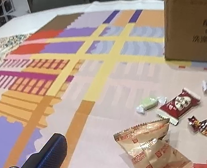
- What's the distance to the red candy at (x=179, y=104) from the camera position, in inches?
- 9 in
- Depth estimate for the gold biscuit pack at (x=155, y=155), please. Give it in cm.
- 16 cm
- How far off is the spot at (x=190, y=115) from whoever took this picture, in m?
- 0.22 m
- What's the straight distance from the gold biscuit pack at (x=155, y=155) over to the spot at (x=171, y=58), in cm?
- 22 cm
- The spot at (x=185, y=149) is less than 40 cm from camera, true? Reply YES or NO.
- YES
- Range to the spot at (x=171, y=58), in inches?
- 13 in
